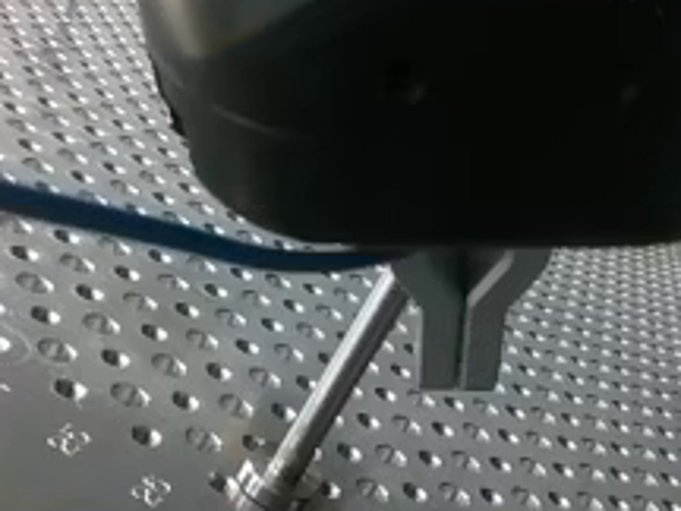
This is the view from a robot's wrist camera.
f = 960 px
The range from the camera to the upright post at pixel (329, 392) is 205 millimetres.
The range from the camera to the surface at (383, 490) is 237 millimetres.
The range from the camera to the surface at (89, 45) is 442 millimetres.
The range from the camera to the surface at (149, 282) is 274 millimetres.
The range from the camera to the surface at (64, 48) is 420 millimetres.
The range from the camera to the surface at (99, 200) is 307 millimetres.
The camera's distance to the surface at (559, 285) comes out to 470 millimetres.
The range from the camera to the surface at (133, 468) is 200 millimetres.
